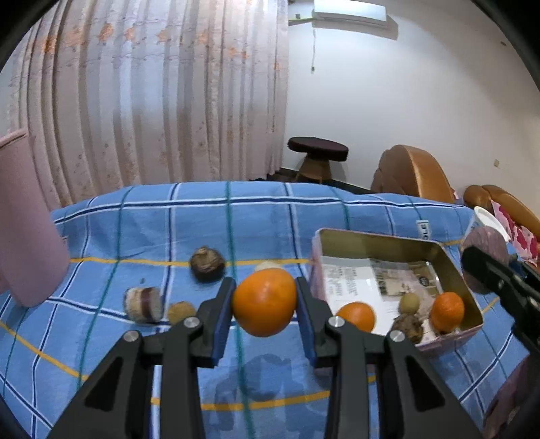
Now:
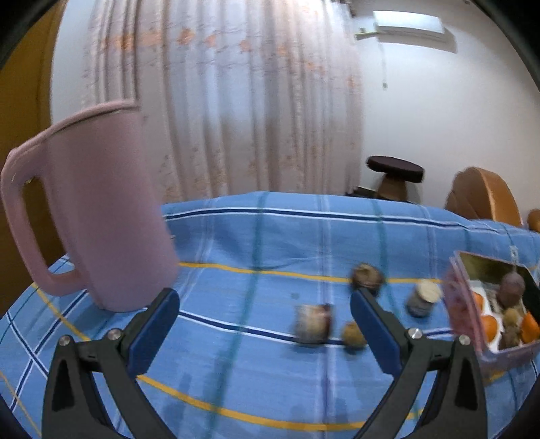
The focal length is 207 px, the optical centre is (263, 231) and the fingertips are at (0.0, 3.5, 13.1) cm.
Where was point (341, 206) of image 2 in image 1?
[192, 192]
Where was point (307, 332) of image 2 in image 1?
[130, 312]
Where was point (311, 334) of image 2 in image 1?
[134, 314]
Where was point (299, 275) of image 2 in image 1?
[148, 262]
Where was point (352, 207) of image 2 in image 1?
[202, 192]
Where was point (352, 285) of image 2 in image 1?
[191, 269]
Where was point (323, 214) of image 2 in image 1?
[172, 202]
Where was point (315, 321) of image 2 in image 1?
[136, 303]
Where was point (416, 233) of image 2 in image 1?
[274, 212]
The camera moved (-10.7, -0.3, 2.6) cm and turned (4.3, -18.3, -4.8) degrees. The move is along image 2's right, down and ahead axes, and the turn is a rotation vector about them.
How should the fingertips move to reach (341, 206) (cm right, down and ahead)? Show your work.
Match in image 1: (192, 192)
Lens distortion: too large to triangulate
Estimated depth ≈ 25.6 cm
Right of the camera ≈ 10.1 cm
Down from the camera ≈ -3.2 cm
From the fingertips = (right, down, depth) − fingertips = (10.1, -3.2, 25.6) − (0.0, 3.5, 13.1) = (10.1, -6.7, 12.5) cm
Between the fingers? no
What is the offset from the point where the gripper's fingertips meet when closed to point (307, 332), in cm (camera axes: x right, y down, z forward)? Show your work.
Match in image 1: (130, 312)
Lens distortion: too large to triangulate
Estimated depth ≈ 14.5 cm
Right of the camera ≈ 3.4 cm
Down from the camera ≈ 7.9 cm
From the fingertips = (right, down, depth) − fingertips = (3.4, 7.9, 14.5) − (0.0, 3.5, 13.1) = (3.4, 4.4, 1.4) cm
Between the fingers? no
